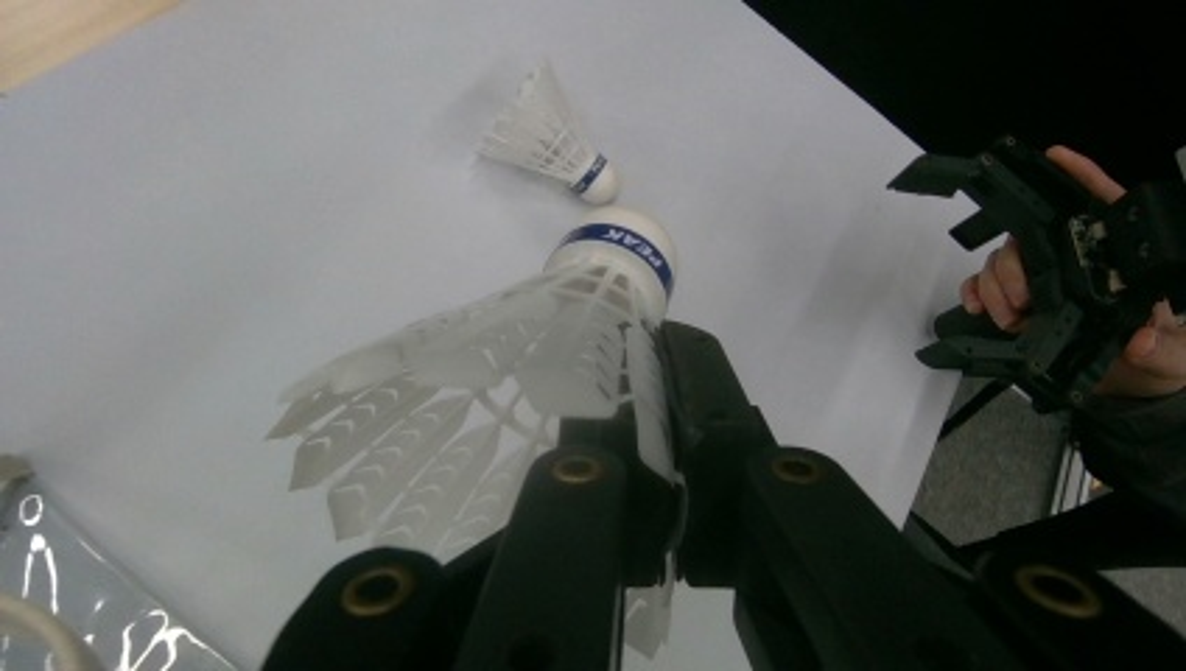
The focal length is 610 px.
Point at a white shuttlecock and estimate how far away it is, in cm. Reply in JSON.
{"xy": [538, 141], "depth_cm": 32.3}
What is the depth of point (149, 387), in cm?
26.1
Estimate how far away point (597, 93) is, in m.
0.39
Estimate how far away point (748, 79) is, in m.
0.44
